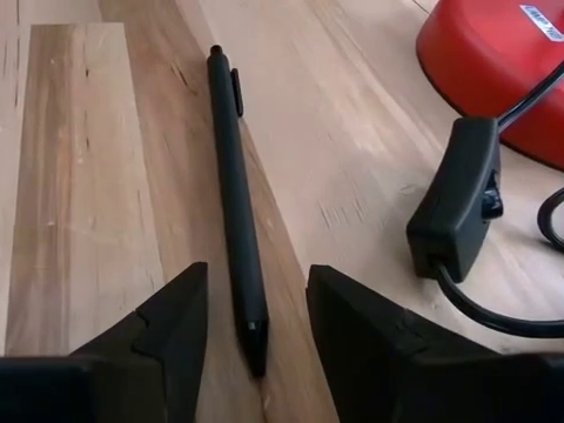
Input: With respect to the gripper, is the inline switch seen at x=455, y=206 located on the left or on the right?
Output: Right
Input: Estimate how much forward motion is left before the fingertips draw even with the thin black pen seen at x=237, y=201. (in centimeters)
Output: 3 cm
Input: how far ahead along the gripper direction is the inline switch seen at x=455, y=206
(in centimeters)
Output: 1 cm
